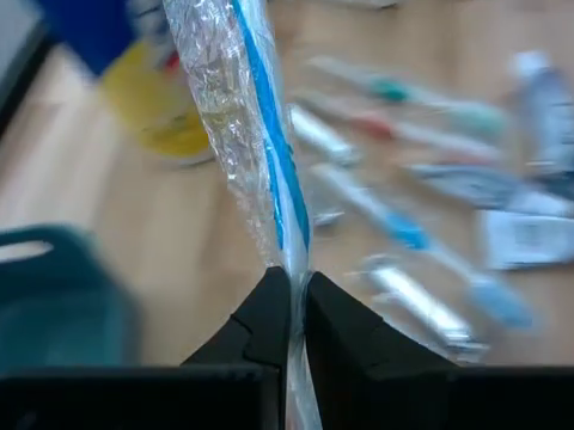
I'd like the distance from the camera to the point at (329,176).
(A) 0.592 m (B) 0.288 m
B
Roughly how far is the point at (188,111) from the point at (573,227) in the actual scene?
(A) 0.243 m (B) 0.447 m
A
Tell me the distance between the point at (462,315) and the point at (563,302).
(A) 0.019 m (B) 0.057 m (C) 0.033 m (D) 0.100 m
B
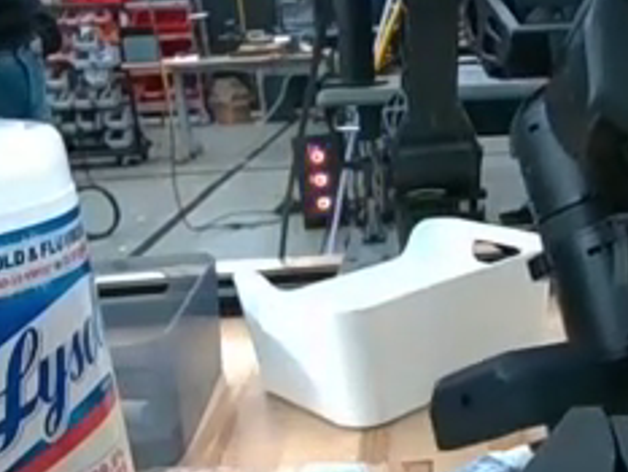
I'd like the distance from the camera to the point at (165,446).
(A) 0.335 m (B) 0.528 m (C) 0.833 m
B
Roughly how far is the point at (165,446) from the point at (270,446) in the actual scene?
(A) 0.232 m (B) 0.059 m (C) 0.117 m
B
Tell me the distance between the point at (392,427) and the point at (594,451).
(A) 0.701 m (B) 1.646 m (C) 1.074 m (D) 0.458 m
D
